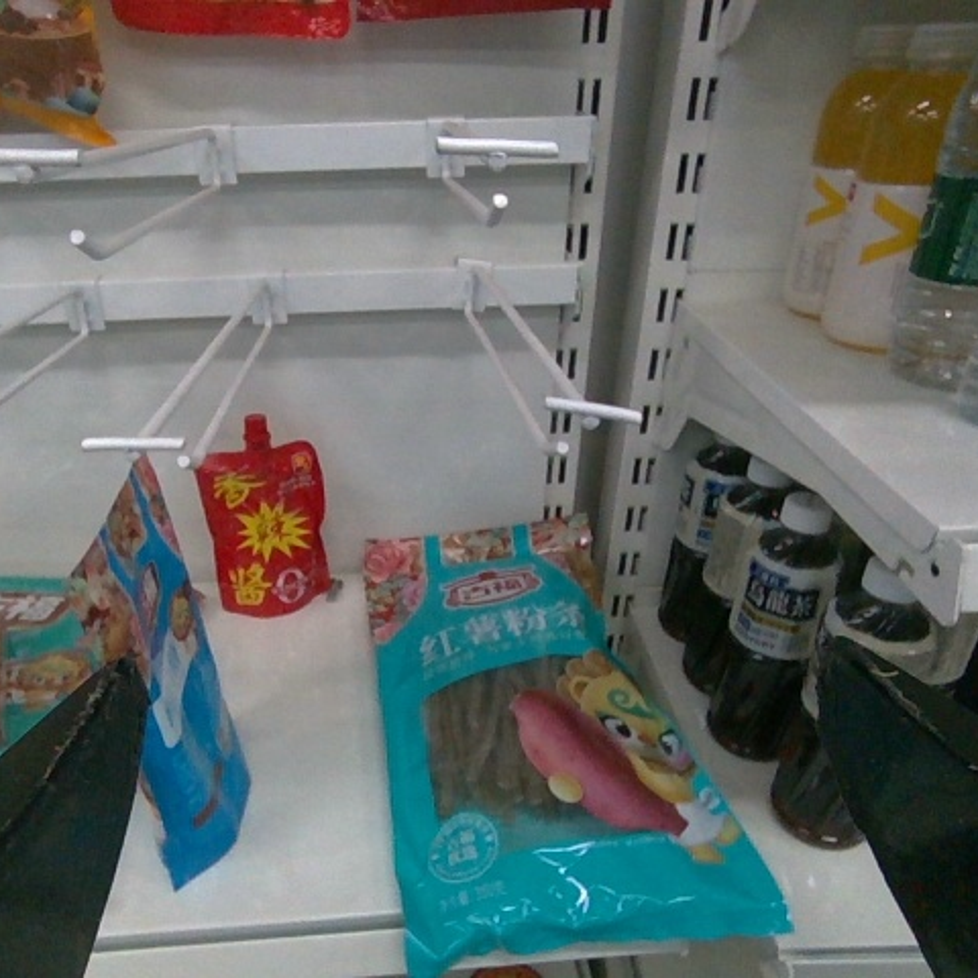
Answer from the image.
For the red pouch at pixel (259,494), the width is 9.3 centimetres.
